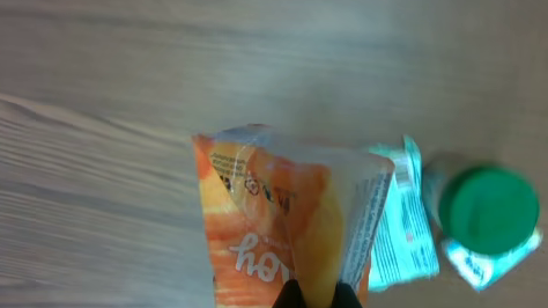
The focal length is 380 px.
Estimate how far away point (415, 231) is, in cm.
31.9
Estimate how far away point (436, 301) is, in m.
0.36
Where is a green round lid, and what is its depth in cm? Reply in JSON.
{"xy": [489, 204], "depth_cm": 26.0}
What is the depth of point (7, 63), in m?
0.30
